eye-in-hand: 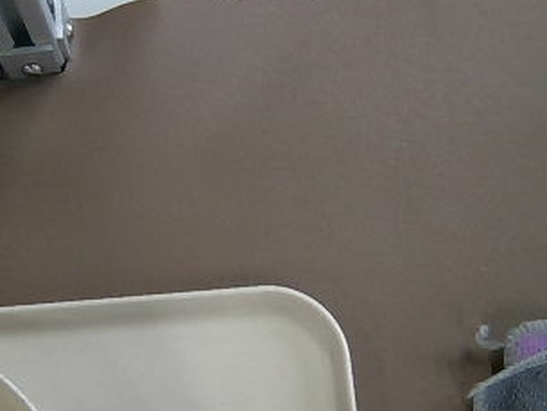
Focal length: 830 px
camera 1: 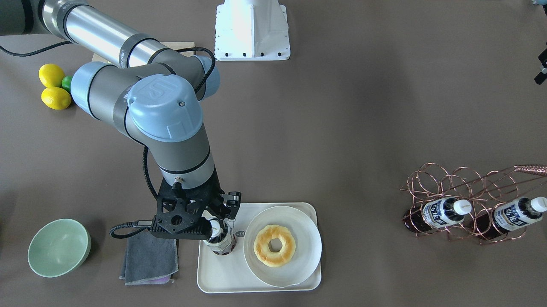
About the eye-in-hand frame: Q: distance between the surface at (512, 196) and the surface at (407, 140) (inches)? 2.1 inches
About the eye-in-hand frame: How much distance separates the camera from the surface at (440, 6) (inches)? 16.6 inches
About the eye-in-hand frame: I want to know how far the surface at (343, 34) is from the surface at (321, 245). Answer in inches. 4.1 inches
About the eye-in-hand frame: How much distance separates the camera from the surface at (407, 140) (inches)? 15.7 inches
